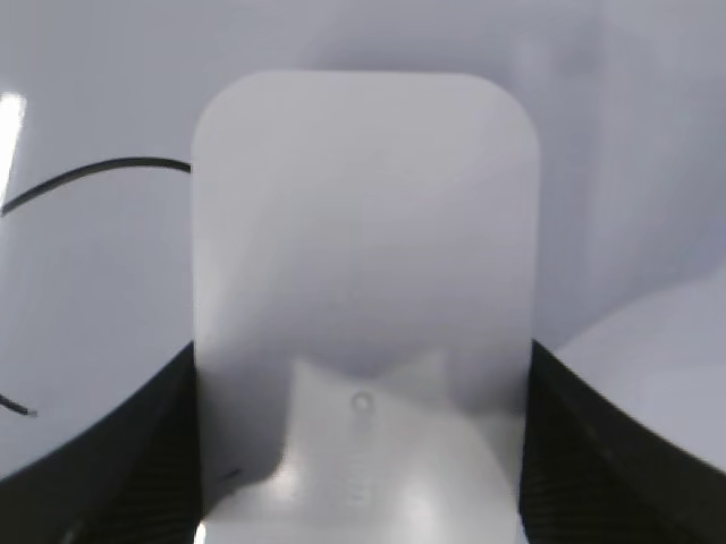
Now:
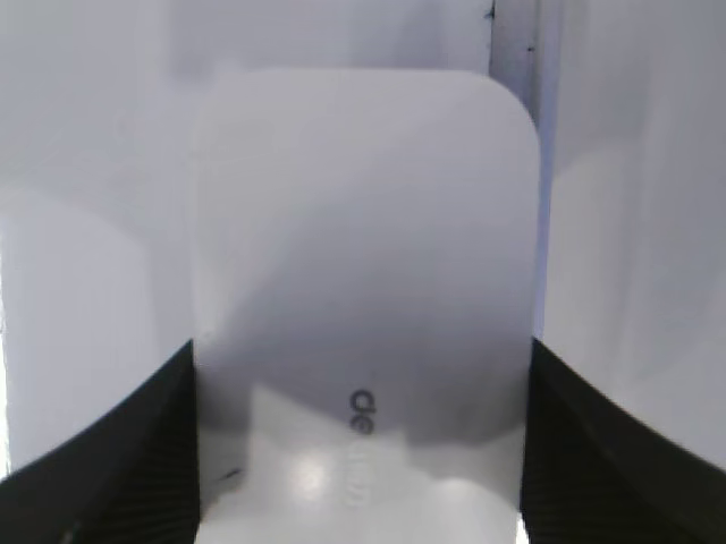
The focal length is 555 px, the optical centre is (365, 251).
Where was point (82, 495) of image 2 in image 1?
on the gripper
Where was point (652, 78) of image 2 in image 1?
out of view
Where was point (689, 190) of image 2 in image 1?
out of view
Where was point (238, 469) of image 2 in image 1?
moved
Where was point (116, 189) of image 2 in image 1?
hidden
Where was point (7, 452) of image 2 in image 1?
out of view
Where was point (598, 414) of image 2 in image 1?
on the gripper
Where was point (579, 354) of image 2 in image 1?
out of view
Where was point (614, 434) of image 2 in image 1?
on the gripper
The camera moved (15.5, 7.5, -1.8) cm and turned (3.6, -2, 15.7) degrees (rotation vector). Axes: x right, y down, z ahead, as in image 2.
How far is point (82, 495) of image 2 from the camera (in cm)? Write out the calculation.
In image 1: it moves with the camera, so can't triangulate
Depth by eye ≈ 6.5 cm
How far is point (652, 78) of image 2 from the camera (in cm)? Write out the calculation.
In image 1: out of view, so can't triangulate
Depth by eye ≈ 16.0 cm
